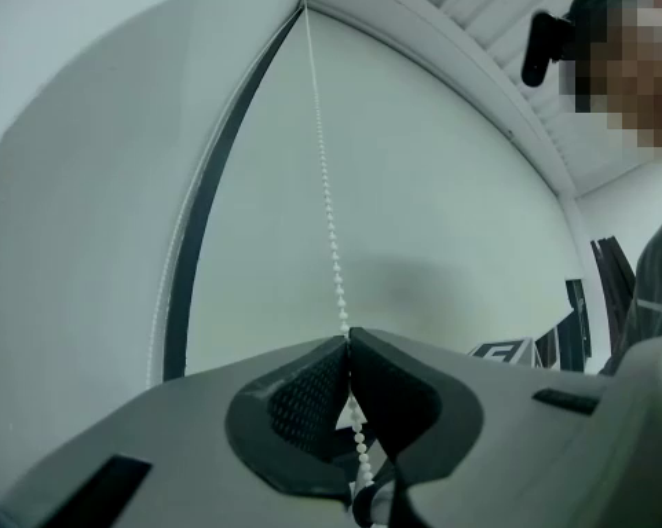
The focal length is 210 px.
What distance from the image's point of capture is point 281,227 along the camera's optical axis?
255mm

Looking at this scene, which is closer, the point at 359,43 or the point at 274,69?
the point at 274,69

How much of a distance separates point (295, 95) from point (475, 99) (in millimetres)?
1213

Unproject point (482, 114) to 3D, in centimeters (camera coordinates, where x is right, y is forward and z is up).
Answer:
(93.9, 88.8, 90.4)

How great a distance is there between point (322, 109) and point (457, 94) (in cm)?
105.9

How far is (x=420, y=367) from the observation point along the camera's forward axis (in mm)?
71

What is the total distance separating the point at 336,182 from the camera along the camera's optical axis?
1.005ft

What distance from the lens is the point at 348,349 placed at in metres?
0.105

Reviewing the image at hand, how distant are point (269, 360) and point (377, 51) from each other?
101.6cm

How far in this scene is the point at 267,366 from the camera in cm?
7.6

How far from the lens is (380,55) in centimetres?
55.0

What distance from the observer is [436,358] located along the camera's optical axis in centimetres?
7.5

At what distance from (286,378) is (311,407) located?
25 mm

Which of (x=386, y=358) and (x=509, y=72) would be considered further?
(x=509, y=72)

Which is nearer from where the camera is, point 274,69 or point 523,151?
point 274,69

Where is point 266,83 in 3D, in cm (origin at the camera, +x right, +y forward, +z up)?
(-13.0, 29.8, 33.8)

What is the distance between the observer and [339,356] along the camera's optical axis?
0.099m

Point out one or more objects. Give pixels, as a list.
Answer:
- bead chain [324, 187]
